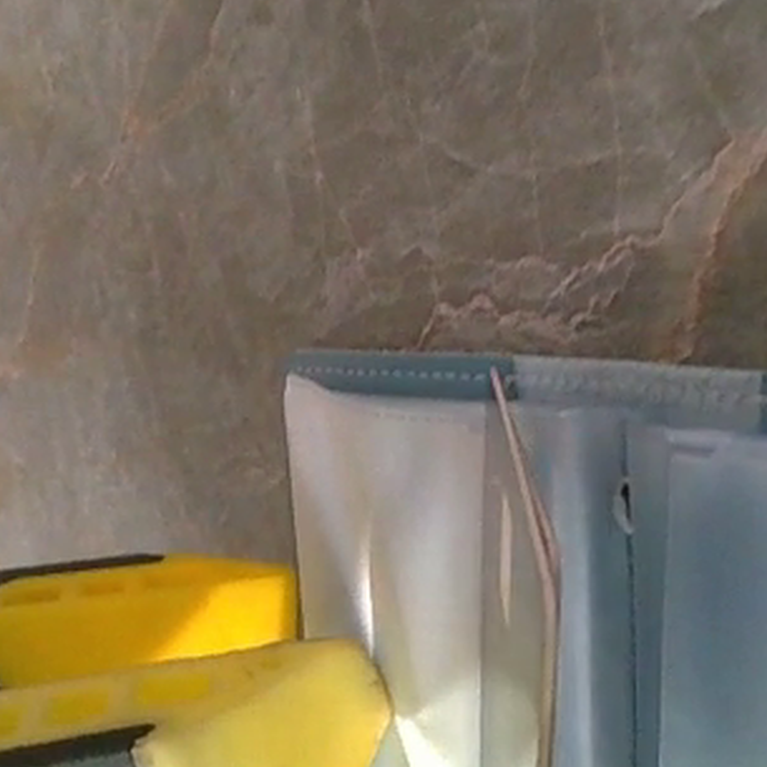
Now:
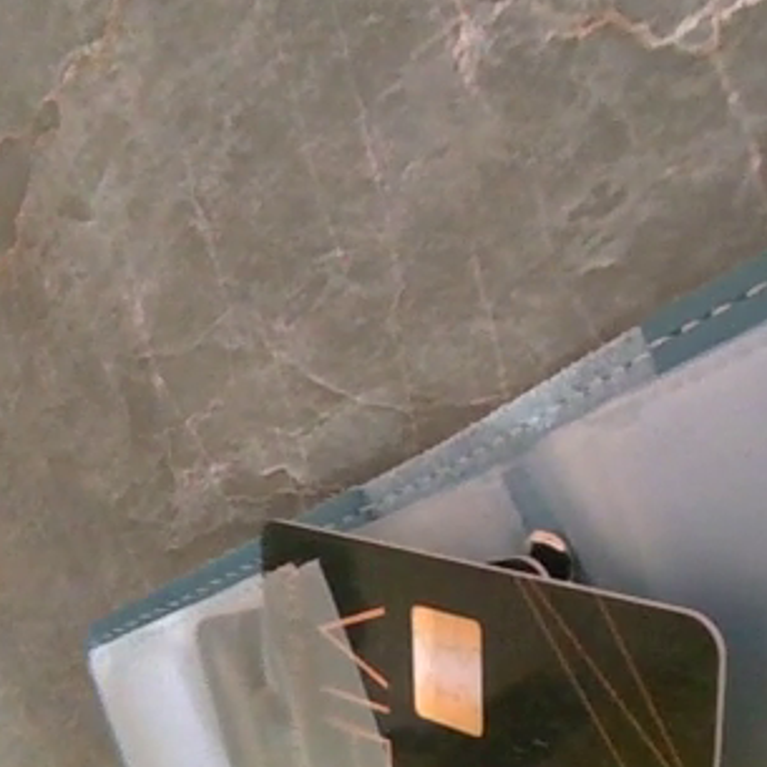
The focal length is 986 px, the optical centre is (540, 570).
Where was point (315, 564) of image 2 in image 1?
moved
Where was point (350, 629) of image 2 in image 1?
moved
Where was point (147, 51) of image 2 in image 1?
out of view
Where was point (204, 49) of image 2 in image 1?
out of view
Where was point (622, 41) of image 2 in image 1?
out of view
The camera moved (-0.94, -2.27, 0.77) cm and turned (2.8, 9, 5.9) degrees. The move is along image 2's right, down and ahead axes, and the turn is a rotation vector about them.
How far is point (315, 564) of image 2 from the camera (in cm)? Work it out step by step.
Match in image 1: it moved, so can't triangulate
Depth ~ 9.6 cm
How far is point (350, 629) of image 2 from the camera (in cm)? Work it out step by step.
Match in image 1: it moved, so can't triangulate
Depth ~ 9.4 cm
